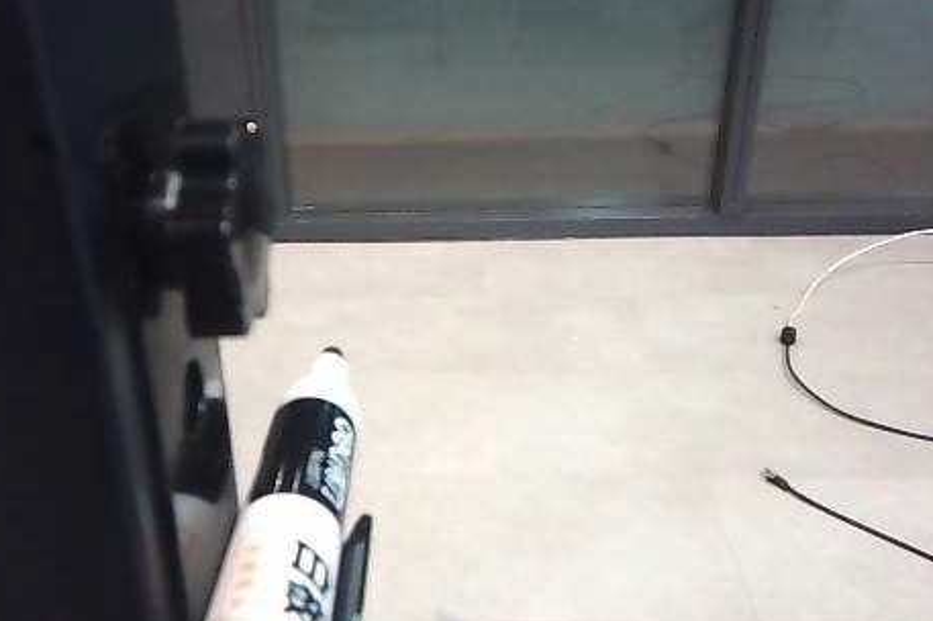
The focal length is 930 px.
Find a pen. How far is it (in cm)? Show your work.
Pixel: (276, 617)
Opposite edges: (220, 571), (360, 617)
Size in the image = sqrt((360 - 220)**2 + (617 - 571)**2) = 147 px
True size ~ 1.8 cm
Depth = focal length * true size / size in the image = 930 * 1.8 / 147 = 11.4 cm
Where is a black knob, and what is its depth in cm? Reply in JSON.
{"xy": [203, 221], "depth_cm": 8.6}
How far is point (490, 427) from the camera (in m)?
1.526
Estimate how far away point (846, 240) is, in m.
2.087
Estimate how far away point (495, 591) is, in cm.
121.6
